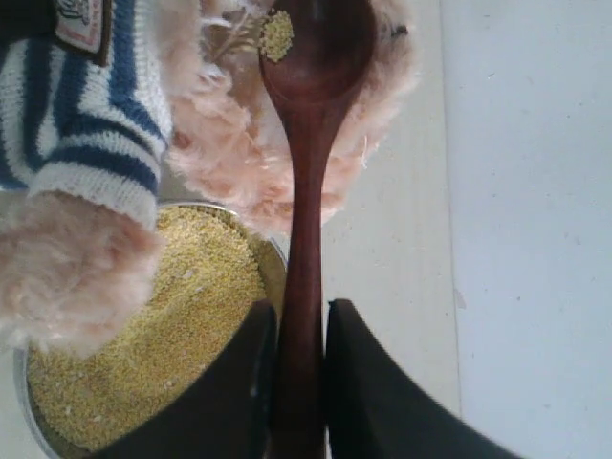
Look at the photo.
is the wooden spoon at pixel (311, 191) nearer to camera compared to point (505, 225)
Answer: yep
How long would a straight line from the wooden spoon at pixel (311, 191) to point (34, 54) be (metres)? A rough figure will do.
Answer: about 0.11 m
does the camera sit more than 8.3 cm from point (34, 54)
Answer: yep
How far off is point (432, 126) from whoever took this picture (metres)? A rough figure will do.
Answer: about 0.46 m
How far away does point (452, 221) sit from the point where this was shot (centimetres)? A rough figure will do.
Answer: about 48 cm
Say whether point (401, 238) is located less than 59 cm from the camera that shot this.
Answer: yep
